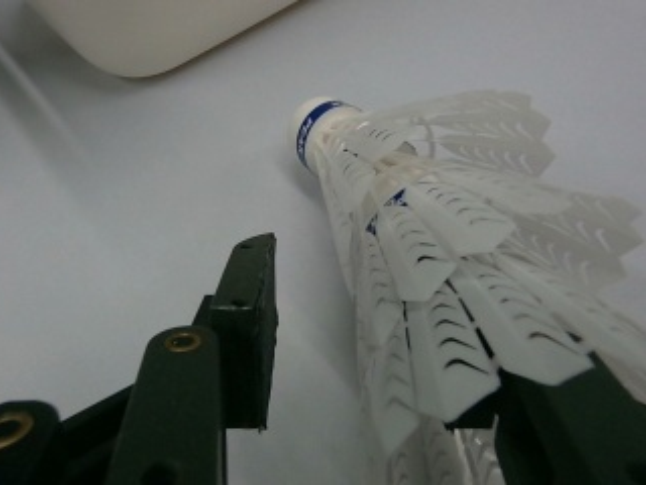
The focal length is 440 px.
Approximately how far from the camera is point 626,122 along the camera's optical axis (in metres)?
0.16

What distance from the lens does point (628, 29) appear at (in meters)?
0.19

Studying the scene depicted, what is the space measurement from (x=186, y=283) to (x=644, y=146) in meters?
0.16

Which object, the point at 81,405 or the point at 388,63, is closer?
the point at 81,405

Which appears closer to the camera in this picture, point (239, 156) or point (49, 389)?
point (49, 389)

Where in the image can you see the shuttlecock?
[441,251]

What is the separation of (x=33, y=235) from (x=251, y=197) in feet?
0.27

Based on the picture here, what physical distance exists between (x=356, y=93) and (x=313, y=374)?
0.391ft

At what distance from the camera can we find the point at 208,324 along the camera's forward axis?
7.5 centimetres

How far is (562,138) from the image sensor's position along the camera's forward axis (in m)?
0.16

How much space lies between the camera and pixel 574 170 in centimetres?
15.3

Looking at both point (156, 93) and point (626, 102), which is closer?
point (626, 102)

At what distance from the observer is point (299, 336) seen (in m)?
0.13

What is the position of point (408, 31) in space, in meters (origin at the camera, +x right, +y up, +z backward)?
(0.040, 0.099, -0.207)

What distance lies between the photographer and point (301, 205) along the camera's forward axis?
15.3 cm

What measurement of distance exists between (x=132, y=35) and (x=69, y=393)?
14.1cm

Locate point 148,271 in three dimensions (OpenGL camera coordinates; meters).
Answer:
(-0.058, -0.010, -0.143)

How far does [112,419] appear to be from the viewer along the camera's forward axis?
0.216 feet
